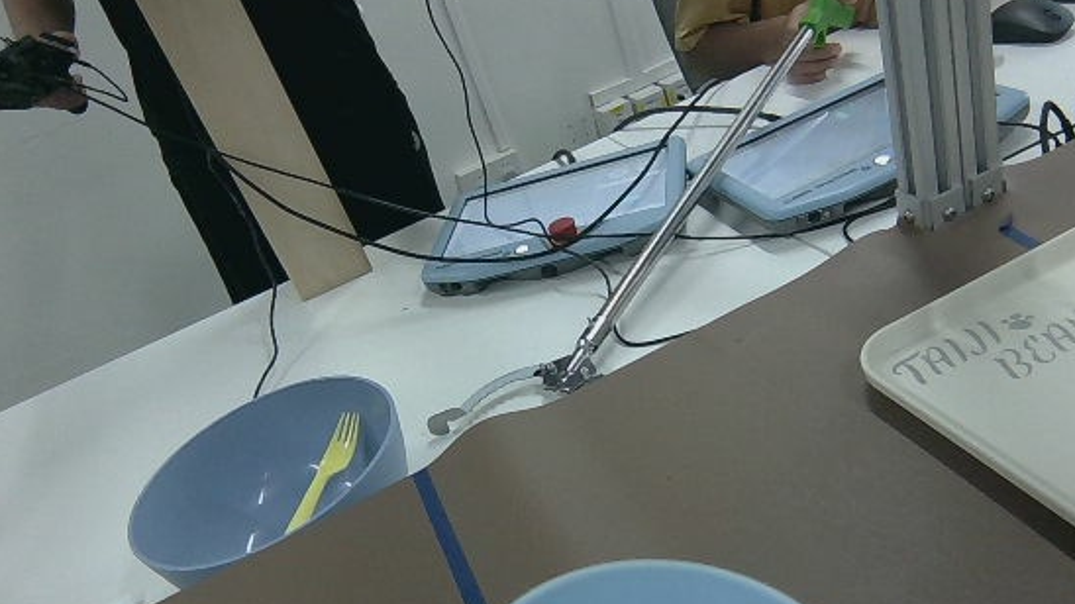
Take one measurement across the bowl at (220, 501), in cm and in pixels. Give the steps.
Real size ≈ 19.4 cm
Edges: (131, 538), (394, 406)
Size in the image = √((394 - 131)² + (538 - 406)²) = 294 px
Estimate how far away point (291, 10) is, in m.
1.288
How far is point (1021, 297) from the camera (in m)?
0.518
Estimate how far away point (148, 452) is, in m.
0.906
